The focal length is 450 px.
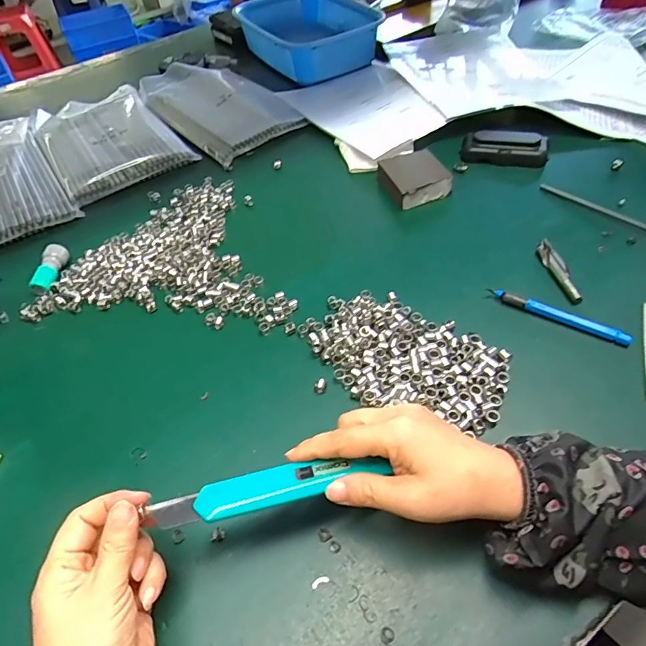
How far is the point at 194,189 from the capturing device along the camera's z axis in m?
0.61

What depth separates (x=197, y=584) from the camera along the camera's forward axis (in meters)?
0.31

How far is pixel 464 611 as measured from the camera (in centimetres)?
28.1

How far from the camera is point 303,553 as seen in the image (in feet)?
1.02

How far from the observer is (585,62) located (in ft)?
2.34

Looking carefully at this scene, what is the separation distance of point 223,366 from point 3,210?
418 millimetres

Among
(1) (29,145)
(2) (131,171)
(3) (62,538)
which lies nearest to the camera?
(3) (62,538)

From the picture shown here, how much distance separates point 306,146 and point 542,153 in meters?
0.33

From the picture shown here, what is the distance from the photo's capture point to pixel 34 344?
0.46 metres

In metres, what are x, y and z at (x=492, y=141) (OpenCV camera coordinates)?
(0.224, -0.240, 0.595)

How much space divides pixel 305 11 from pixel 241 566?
1083 millimetres

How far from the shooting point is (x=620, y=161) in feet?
1.83

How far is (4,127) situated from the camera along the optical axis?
0.75m

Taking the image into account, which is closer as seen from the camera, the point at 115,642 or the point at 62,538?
the point at 115,642

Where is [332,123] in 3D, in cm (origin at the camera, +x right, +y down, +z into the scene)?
(1.5, -30.8, 69.4)

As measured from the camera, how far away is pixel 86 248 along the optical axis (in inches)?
21.67

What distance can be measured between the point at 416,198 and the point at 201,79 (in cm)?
52.5

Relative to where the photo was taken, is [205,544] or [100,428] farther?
[100,428]

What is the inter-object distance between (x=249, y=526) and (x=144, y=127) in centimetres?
64.1

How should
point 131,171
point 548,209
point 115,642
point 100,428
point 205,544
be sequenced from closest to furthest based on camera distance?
1. point 115,642
2. point 205,544
3. point 100,428
4. point 548,209
5. point 131,171

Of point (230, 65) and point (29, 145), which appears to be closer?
point (29, 145)

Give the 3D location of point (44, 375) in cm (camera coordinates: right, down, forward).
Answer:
(-26.7, 5.0, 43.2)

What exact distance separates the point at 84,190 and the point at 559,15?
3.224 feet
